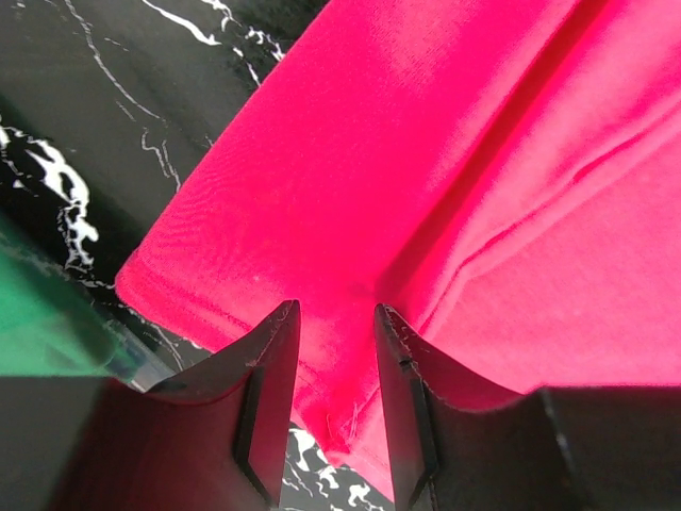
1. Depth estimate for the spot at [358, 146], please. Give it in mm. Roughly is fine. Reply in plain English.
The spot at [358, 146] has a depth from the camera of 128 mm.
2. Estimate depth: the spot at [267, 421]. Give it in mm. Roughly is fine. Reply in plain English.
Relative to the camera, the spot at [267, 421] sits at a depth of 95 mm.
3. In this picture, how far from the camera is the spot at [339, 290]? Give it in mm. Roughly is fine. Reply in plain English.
Seen from the camera, the spot at [339, 290] lies at a depth of 156 mm.
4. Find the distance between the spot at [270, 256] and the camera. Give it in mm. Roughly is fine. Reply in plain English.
The depth of the spot at [270, 256] is 154 mm.
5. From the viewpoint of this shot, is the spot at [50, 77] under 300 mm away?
Yes.
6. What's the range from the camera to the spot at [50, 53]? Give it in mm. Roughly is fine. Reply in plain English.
The distance between the lens and the spot at [50, 53] is 137 mm.
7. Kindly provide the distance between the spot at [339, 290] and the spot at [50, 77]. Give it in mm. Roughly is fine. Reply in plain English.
Going straight from the spot at [339, 290] to the spot at [50, 77] covers 125 mm.
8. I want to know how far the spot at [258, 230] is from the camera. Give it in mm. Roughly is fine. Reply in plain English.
From the viewpoint of this photo, the spot at [258, 230] is 150 mm away.
